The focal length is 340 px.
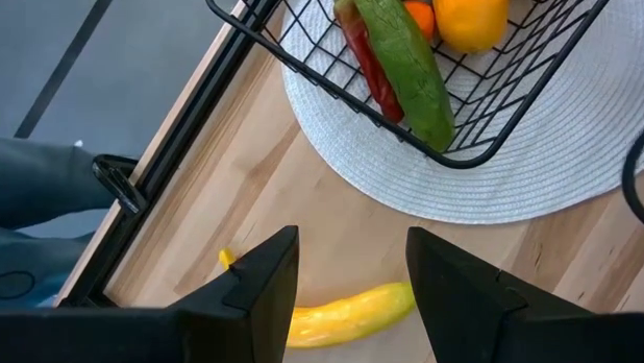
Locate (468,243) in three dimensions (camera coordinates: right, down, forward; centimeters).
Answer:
(13.0, 5.5, 29.6)

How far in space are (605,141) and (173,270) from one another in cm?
42.3

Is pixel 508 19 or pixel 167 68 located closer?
pixel 508 19

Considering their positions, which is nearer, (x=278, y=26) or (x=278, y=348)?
(x=278, y=348)

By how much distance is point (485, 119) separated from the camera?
303 millimetres

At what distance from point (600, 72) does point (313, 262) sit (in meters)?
0.31

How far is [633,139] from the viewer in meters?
0.28

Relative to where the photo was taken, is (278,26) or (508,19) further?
(278,26)

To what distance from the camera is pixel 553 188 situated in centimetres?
28.5

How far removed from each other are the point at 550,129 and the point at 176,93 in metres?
1.34

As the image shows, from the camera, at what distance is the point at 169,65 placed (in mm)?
1362

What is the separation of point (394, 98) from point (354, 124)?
1.86 inches

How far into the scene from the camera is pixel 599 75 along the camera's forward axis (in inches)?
11.31

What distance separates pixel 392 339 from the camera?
30.0 centimetres

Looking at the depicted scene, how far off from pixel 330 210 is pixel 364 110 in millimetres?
120

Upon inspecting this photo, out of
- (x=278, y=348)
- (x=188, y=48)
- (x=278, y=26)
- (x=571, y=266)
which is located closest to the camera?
(x=278, y=348)

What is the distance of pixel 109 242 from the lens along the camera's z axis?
357 mm

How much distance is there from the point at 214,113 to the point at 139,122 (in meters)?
1.18

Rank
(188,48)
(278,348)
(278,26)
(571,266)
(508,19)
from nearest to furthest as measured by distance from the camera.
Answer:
(278,348) → (571,266) → (508,19) → (278,26) → (188,48)

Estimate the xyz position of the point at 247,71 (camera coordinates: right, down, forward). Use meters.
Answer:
(-0.079, -0.117, 0.361)

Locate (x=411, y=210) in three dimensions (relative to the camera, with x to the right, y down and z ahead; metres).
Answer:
(0.082, 0.026, 0.309)

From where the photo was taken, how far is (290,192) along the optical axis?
1.103 feet

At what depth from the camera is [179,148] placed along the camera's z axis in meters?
0.36
